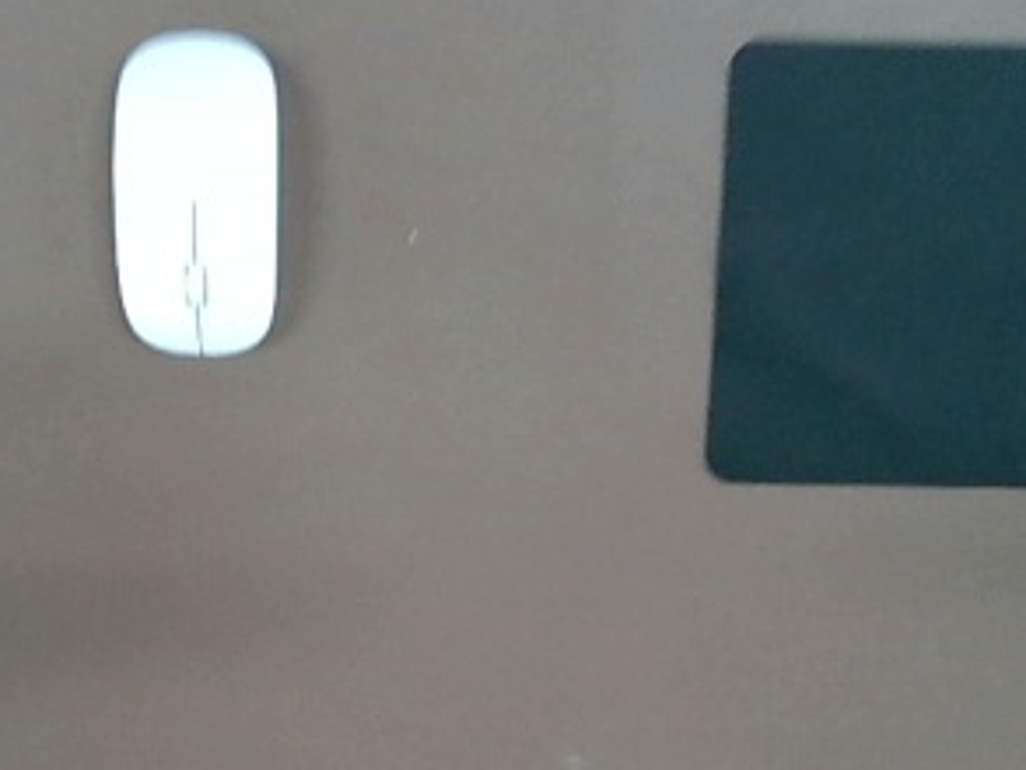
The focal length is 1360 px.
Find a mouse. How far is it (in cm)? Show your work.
Position in the image: (201, 197)
Opposite edges: (197, 33), (197, 355)
Size in pixels = 355 - 33 = 322 px
Physical size: about 11.4 cm
Depth = focal length * physical size / size in pixels = 1360 * 11.4 / 322 = 48.1 cm
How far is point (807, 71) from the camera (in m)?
0.48
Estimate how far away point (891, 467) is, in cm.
51.1
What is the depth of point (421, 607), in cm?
52.6
